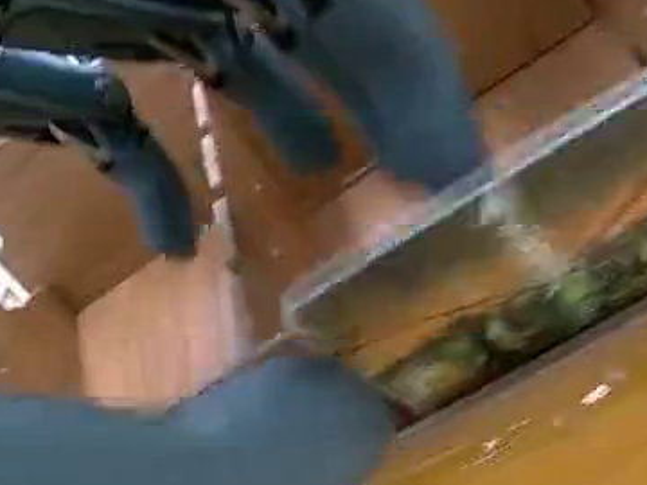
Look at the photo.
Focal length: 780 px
<question>distance from camera to point [633, 484]?</question>
<answer>0.111 m</answer>
<question>Work out how far the card @ [576, 236] is from the camera's viewpoint.</question>
<answer>0.092 m</answer>
<question>Is the camera more than 0.1 m away from point [473, 51]? Answer yes or no.</question>
<answer>yes</answer>
<question>What's the camera's distance to point [396, 396]?</question>
<answer>0.106 m</answer>
<question>Point [362, 225] is how far from the camera?</question>
<answer>0.211 m</answer>
<question>I'm trying to figure out if point [520, 342] or point [229, 211] is closer to the camera. Which?</question>
<answer>point [520, 342]</answer>
<question>depth of point [584, 358]</question>
<answer>0.102 m</answer>
